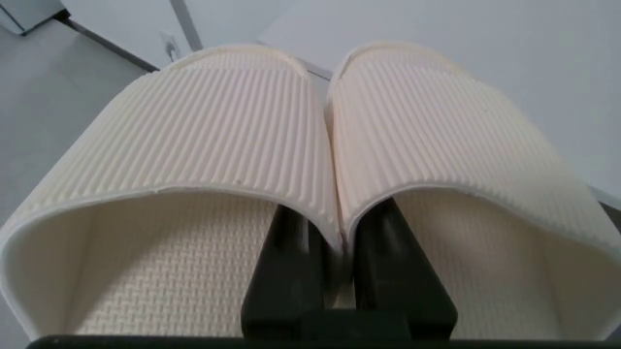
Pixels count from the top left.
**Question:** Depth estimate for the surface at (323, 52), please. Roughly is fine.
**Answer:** 344 mm

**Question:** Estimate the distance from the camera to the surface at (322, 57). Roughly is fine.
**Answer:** 340 mm

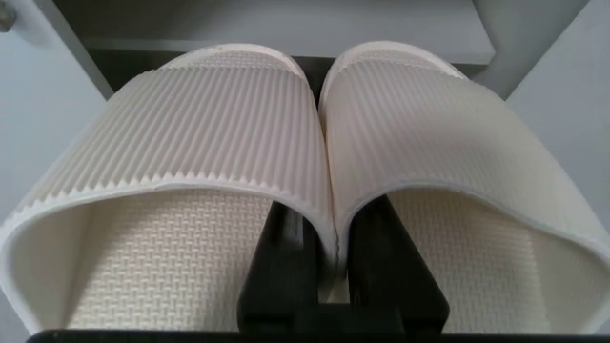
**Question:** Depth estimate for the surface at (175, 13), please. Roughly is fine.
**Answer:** 322 mm

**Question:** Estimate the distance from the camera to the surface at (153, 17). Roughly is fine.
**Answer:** 320 mm

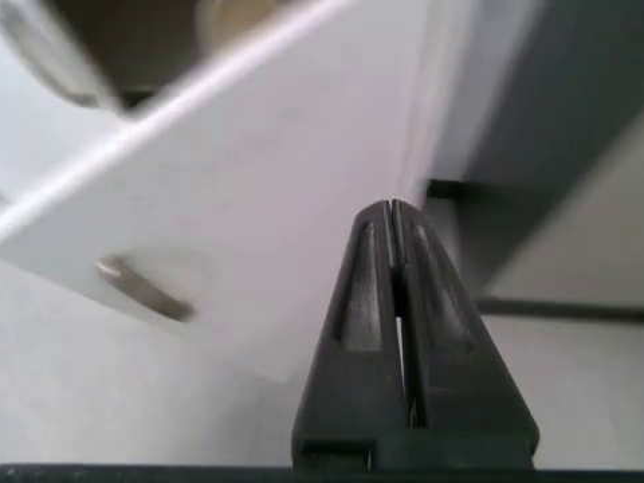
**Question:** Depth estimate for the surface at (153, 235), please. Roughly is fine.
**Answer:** 319 mm

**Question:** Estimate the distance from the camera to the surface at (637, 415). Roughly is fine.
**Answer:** 852 mm

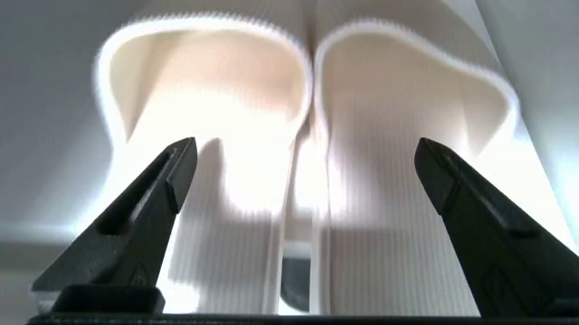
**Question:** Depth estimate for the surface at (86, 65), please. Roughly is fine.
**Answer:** 196 mm

